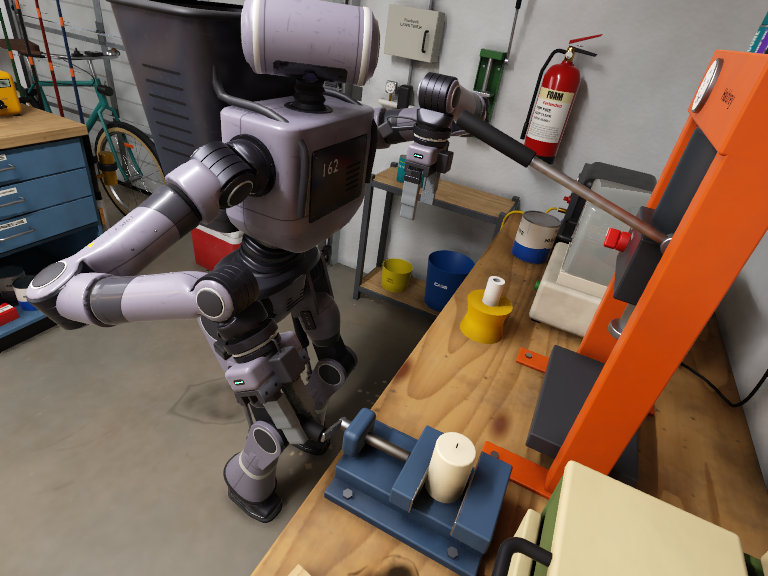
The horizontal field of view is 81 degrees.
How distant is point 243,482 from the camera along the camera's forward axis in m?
1.356

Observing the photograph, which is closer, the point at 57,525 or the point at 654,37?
the point at 57,525

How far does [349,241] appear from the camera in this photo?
2.798m

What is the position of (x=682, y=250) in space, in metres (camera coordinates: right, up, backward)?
(0.293, 0.037, -0.440)

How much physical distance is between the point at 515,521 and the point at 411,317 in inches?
74.64

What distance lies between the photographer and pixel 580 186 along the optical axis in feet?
1.676

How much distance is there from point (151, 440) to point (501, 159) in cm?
192.2

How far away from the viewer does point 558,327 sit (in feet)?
3.318

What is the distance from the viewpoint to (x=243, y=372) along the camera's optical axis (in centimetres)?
53.2

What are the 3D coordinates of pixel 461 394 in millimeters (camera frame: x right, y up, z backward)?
(140, -192, -810)

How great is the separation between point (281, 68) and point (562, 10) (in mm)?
1533

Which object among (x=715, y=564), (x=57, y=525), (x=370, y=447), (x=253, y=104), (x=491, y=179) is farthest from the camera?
(x=491, y=179)

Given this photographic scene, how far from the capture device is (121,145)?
3.262 m

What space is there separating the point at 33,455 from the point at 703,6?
284.5cm

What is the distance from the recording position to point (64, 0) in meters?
2.909

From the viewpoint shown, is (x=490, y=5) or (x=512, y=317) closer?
(x=512, y=317)

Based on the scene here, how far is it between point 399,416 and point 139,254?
1.591 ft

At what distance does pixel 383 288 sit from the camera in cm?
253.5

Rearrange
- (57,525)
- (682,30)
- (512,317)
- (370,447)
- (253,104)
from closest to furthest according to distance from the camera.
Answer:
(370,447)
(253,104)
(512,317)
(57,525)
(682,30)

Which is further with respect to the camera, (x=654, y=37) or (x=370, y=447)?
(x=654, y=37)

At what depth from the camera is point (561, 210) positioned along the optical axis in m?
1.729

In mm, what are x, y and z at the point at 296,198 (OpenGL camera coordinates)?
(-169, 173, -868)

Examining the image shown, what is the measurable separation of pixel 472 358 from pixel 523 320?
0.697ft
